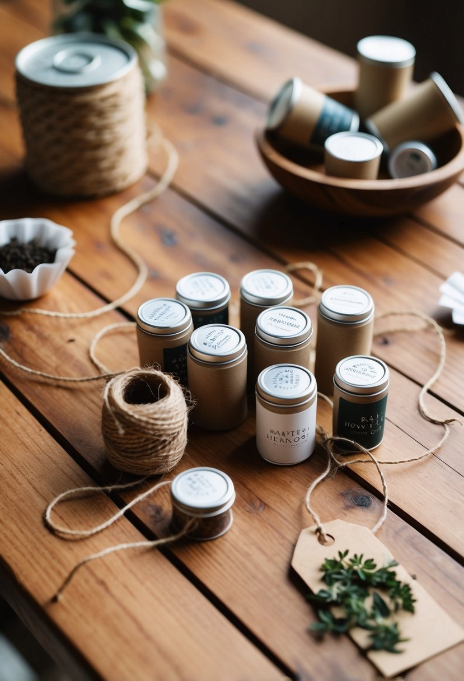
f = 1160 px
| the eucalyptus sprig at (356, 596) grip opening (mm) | 61 |
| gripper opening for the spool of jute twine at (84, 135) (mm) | 98 |
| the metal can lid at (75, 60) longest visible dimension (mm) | 98 |
